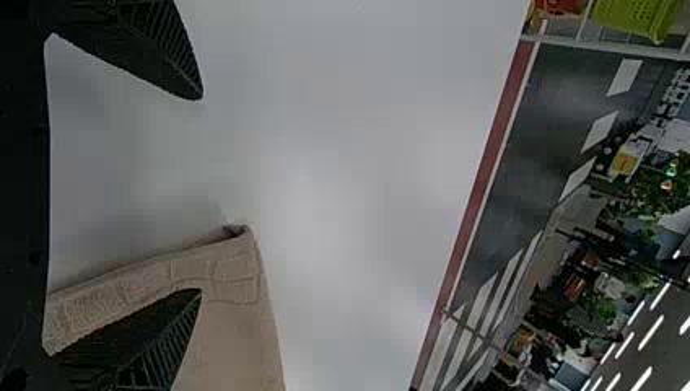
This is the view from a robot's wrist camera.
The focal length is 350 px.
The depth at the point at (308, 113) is 0.28 meters.
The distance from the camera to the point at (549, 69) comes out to 3.05 meters.
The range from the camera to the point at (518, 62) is 2.52 meters.
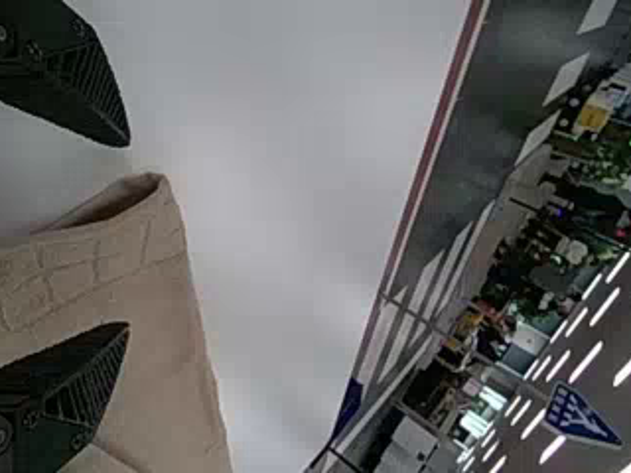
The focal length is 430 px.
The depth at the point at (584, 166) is 8.24 meters.
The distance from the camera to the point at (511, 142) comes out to 5.49 meters.
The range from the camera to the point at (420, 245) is 4.30 meters.
